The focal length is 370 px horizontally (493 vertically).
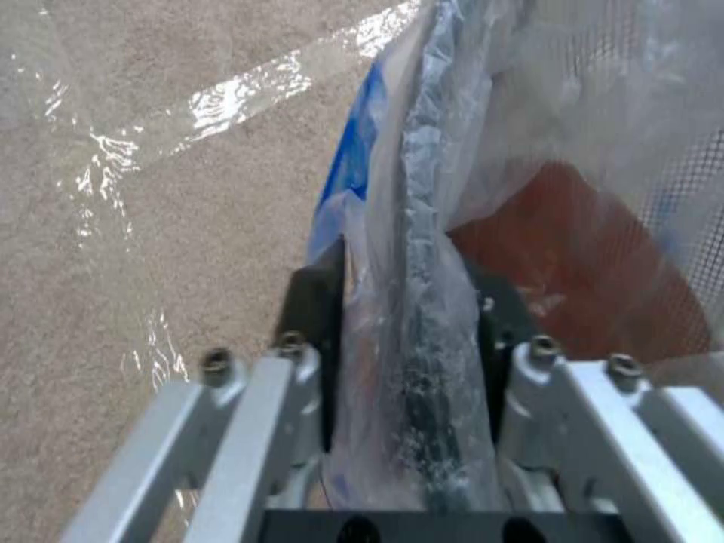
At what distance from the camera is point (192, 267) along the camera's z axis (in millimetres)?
313

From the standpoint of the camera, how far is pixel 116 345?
28.1 cm

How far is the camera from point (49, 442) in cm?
25.5

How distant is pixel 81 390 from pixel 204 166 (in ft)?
0.546

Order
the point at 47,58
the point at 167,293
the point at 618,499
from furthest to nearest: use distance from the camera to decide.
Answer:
the point at 47,58
the point at 167,293
the point at 618,499

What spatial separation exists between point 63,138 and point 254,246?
18.2 centimetres

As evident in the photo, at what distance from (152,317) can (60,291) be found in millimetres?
68

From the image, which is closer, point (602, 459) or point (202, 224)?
point (602, 459)

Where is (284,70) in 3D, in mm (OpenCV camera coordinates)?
(-80, -155, 381)

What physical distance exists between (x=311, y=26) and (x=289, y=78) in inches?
2.32

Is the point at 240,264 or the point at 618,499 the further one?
the point at 240,264

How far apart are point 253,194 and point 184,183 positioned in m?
0.061

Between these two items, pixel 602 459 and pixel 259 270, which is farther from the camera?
pixel 259 270

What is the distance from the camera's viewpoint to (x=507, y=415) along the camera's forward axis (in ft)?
0.297

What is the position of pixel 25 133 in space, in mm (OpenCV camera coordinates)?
(-293, -90, 318)

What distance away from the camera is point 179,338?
29.7 centimetres

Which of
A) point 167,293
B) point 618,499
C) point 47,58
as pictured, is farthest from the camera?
point 47,58

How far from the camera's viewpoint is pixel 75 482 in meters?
0.252

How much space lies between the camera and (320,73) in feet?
1.275

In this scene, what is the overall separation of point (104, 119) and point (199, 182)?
0.098m

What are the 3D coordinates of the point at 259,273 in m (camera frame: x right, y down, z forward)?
(-0.089, 0.001, 0.322)

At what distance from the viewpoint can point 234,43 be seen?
37.9cm

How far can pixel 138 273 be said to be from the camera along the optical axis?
0.303 m
